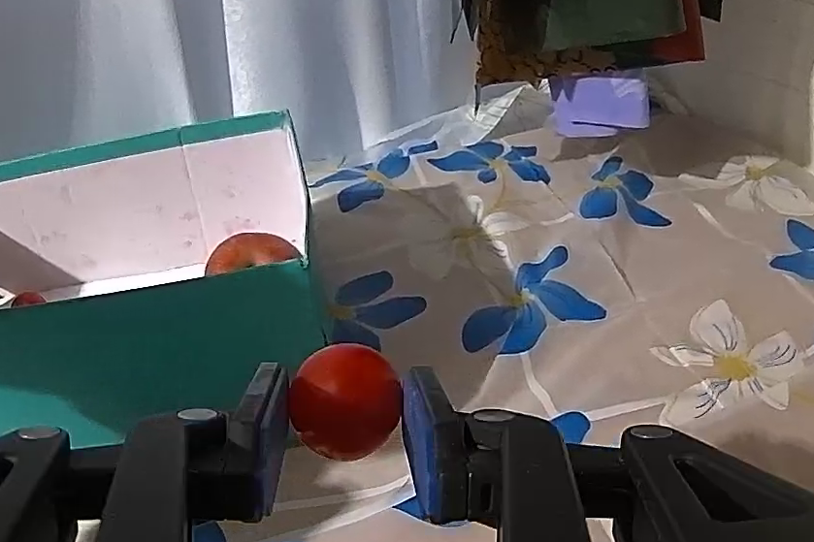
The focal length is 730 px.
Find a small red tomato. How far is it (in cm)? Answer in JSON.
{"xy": [344, 391], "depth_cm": 12.2}
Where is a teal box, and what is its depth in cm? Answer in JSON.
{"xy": [108, 229], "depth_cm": 51.5}
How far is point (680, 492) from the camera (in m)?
0.071
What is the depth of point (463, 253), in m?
0.501
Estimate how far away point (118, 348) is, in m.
0.316
